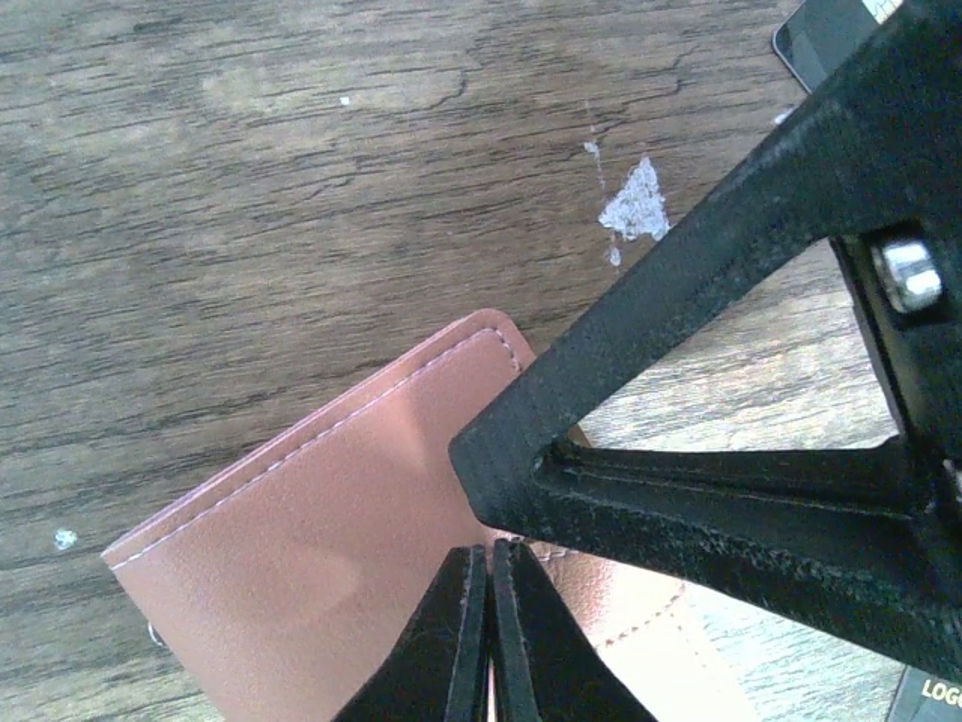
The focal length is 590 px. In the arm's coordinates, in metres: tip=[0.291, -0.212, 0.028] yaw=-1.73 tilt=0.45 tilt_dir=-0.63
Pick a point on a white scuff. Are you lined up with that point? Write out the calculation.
White scuff: at (633, 214)
Going straight down, the gripper lands at: (467, 538)
Gap right in the image ≈ 0.035 m
Gap up in the image ≈ 0.064 m
Image right, in the arm's axes = (cos(yaw), sin(yaw)) = (cos(-1.73), sin(-1.73)) = (-0.159, -0.987)
Image up, in the arm's axes = (-sin(yaw), cos(yaw)) = (0.987, -0.159)
Move = gap right × image right + gap up × image up = 0.035 × (-0.159, -0.987) + 0.064 × (0.987, -0.159) = (0.058, -0.045) m
New position = tip + move = (0.291, -0.212) + (0.058, -0.045) = (0.349, -0.257) m
Length of the move = √(0.058² + (-0.045)²) = 0.073 m
Lined up (within 0.02 m)? 0.073 ≥ 0.02, so no
